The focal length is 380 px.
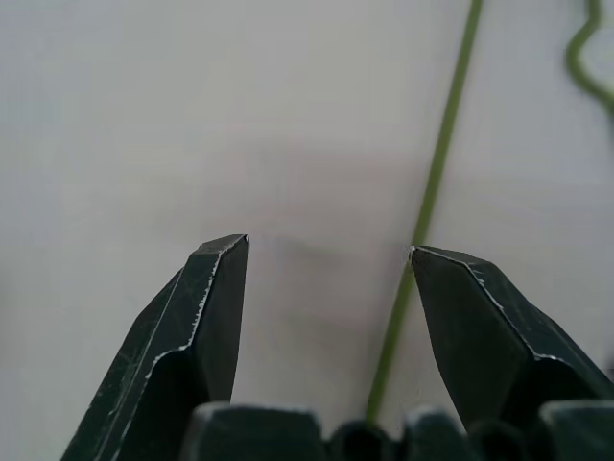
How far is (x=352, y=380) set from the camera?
10.9 centimetres

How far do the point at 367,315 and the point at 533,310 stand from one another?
5.6cm

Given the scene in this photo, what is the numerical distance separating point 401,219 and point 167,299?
0.085m

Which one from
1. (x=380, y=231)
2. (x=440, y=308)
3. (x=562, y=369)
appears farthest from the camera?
(x=380, y=231)

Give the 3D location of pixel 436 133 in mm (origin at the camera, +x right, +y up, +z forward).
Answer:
(49, 35, 137)

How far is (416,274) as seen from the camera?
0.099 m

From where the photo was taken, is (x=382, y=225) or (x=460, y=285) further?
(x=382, y=225)

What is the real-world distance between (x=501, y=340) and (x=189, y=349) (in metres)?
0.051

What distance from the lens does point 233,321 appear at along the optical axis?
0.078 m

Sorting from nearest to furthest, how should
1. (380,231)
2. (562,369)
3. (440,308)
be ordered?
(562,369) → (440,308) → (380,231)

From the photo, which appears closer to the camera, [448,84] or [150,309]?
[150,309]

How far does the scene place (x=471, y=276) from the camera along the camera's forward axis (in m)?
0.072

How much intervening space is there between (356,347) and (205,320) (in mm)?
62

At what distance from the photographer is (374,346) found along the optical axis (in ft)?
0.371

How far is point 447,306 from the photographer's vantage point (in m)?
0.082

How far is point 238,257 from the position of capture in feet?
0.282

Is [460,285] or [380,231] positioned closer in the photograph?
[460,285]

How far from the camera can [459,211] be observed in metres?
0.128

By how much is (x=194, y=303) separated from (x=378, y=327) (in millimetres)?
68

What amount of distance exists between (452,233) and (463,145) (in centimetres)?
3.4

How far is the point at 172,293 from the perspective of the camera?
0.068 m

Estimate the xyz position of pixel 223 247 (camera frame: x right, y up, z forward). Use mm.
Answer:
(-17, -4, 81)

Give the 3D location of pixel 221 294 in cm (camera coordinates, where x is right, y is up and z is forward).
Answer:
(-1.5, -1.2, 7.1)
